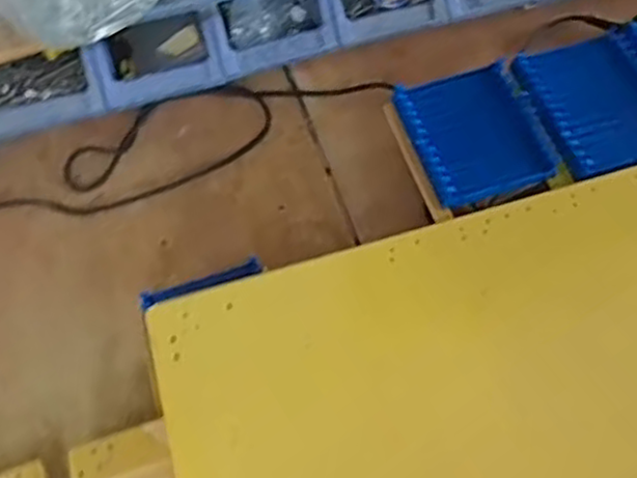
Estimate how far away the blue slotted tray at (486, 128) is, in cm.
64.8
